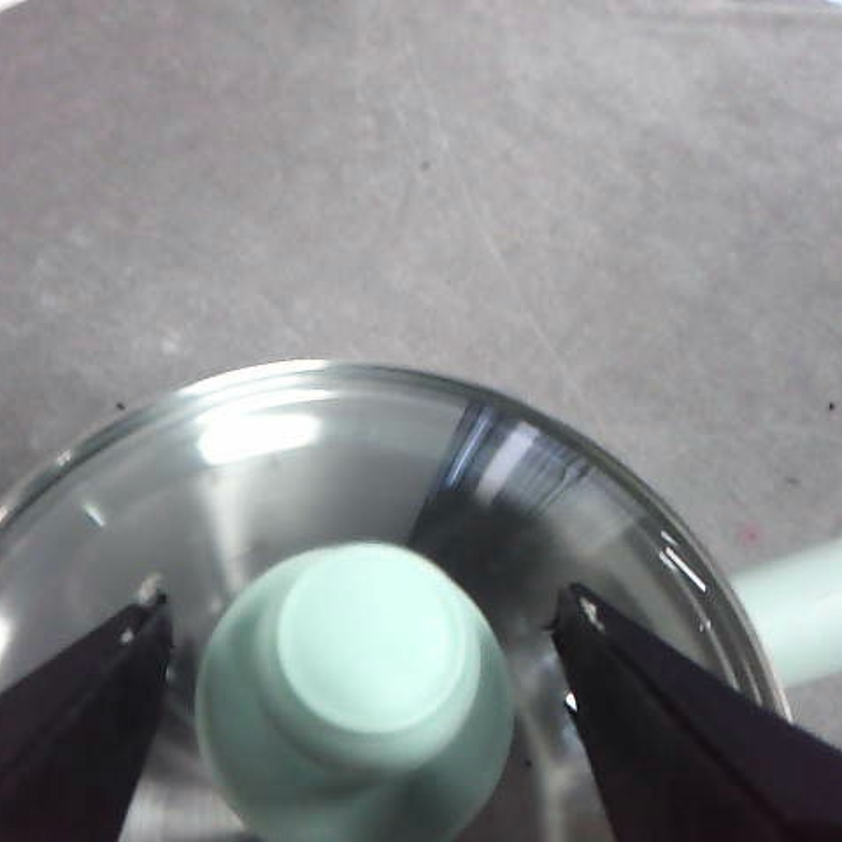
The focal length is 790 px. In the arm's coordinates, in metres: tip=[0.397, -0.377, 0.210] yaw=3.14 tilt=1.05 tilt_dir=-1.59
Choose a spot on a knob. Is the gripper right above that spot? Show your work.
Knob: pixel (363, 683)
Going straight down, the gripper lands at: (372, 613)
Gap right in the picture ~ -0.002 m
Gap up in the picture ~ -0.016 m
Picture right, in the arm's axes = (cos(yaw), sin(yaw)) = (cos(3.14), sin(3.14)) = (-1.000, 0.002)
Picture up, in the arm's axes = (-sin(yaw), cos(yaw)) = (-0.002, -1.000)
Move = gap right * picture right + gap up * picture up = -0.002 * (-1.000, 0.002) + (-0.016) * (-0.002, -1.000) = (0.002, 0.016) m
Goal = tip + move = (0.397, -0.377) + (0.002, 0.016) = (0.399, -0.361) m
Distance to move = sqrt(0.002**2 + 0.016**2) = 0.016 m
Lined up (within 0.02 m)? 0.016 < 0.02, so yes
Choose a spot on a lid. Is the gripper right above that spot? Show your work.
Lid: pixel (300, 456)
Going straight down, the gripper lands at: (372, 613)
Gap right in the picture ~ -0.015 m
Gap up in the picture ~ 0.051 m
Picture right, in the arm's axes = (cos(yaw), sin(yaw)) = (cos(3.14), sin(3.14)) = (-1.000, 0.002)
Picture up, in the arm's axes = (-sin(yaw), cos(yaw)) = (-0.002, -1.000)
Move = gap right * picture right + gap up * picture up = -0.015 * (-1.000, 0.002) + 0.051 * (-0.002, -1.000) = (0.015, -0.051) m
Goal = tip + move = (0.397, -0.377) + (0.015, -0.051) = (0.412, -0.428) m
Distance to move = sqrt(0.015**2 + (-0.051)**2) = 0.053 m
Lined up (within 0.02 m)? 0.053 >= 0.02, so no
